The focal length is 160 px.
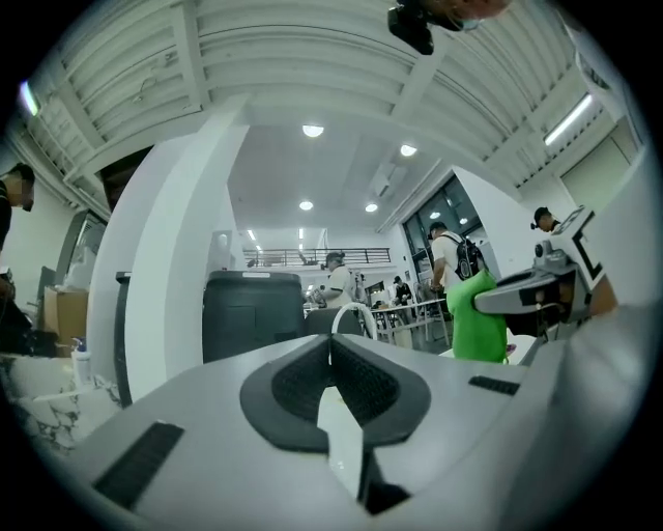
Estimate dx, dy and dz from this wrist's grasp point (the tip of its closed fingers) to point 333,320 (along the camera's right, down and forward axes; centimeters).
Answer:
(1.8, 34.1, 86.7)

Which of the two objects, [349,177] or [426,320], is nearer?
[426,320]

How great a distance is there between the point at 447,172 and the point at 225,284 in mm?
5907

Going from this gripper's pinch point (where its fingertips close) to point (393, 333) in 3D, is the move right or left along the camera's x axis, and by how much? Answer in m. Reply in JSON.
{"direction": "right", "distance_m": 0.986}

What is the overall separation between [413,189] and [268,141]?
16.006 feet

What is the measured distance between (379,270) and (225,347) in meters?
6.41

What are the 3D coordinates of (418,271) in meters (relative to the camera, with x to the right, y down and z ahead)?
(3.673, 0.443, 5.925)

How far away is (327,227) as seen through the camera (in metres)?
6.79

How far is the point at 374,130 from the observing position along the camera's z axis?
122.0 centimetres

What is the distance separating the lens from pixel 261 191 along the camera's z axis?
15.764 feet

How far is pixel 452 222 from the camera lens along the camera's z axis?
421.4 centimetres

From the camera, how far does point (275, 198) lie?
5.19 metres

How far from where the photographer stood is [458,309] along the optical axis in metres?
0.17

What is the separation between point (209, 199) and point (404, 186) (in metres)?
6.01

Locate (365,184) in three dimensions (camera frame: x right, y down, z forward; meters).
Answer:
(1.234, -2.613, 4.949)

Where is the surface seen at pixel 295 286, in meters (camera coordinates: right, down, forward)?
(-0.185, 0.146, 0.851)

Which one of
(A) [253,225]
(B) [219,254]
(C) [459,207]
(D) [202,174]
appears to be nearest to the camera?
(D) [202,174]

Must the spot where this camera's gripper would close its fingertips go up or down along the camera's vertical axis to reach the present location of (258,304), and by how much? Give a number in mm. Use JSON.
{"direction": "down", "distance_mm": 163}

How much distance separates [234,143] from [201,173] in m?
0.52

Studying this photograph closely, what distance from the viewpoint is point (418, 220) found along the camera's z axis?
567.8 cm

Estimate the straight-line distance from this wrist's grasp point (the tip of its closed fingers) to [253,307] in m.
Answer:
0.72

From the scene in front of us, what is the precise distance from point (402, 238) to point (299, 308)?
6.49 meters

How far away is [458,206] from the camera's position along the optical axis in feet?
12.83

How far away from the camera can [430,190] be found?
178.49 inches

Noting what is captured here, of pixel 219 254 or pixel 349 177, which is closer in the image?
pixel 219 254

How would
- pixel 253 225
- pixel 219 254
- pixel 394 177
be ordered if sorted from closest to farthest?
1. pixel 219 254
2. pixel 394 177
3. pixel 253 225

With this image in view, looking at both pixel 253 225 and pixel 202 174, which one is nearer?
pixel 202 174
